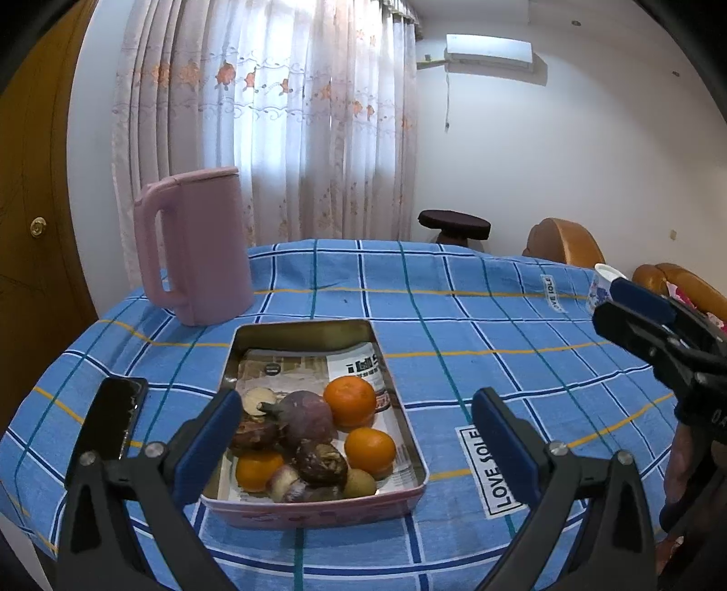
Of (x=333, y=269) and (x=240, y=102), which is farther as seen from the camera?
(x=240, y=102)

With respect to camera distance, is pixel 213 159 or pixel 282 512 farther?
pixel 213 159

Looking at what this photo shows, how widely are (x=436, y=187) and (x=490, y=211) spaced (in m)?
0.562

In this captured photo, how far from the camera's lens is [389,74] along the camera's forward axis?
5.076 ft

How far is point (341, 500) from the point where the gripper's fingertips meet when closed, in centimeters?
7.5

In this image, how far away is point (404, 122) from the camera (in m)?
1.973

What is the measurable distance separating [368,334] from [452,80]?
2.800 metres

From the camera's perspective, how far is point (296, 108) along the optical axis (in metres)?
1.064

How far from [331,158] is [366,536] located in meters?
1.560

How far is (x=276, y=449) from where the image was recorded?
175mm

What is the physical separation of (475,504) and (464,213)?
2653 mm

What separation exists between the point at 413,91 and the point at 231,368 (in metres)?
2.659

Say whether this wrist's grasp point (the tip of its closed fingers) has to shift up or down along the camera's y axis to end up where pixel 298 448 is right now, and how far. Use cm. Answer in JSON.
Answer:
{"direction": "down", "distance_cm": 5.7}

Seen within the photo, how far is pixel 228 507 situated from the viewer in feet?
0.403

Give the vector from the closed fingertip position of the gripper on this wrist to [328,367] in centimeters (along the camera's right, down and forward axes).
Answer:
(-2.9, 2.7, 16.9)

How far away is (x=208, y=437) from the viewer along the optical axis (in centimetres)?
7.5

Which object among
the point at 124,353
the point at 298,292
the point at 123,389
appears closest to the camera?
the point at 123,389

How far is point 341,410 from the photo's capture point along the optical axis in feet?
0.724

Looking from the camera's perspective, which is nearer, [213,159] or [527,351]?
[527,351]

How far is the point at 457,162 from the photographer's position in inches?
86.81

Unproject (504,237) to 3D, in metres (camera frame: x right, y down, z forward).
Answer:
(1.408, -0.691, 2.303)

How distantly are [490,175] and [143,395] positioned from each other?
275.1 centimetres

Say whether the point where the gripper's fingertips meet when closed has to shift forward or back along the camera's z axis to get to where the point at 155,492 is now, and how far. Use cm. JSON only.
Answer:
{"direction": "back", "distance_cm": 8.6}

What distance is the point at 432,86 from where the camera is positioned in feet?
6.287

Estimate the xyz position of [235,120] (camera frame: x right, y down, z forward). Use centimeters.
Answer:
(-47.0, -74.8, 82.7)

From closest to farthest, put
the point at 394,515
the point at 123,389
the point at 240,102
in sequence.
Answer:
the point at 394,515
the point at 123,389
the point at 240,102

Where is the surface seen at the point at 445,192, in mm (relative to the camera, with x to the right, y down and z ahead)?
(856, -1127, 2393)
